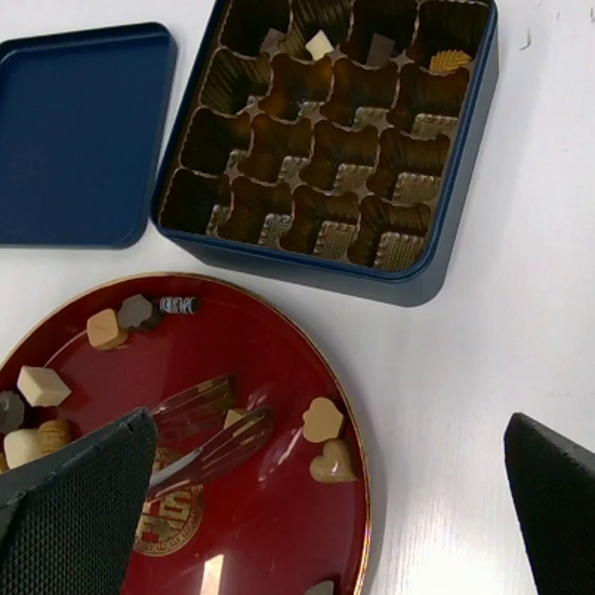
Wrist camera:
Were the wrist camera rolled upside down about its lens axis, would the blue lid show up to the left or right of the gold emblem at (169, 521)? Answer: Right
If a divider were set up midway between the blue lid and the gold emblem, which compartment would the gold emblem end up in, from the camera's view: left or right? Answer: Right
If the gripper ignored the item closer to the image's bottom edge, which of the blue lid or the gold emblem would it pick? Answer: The blue lid
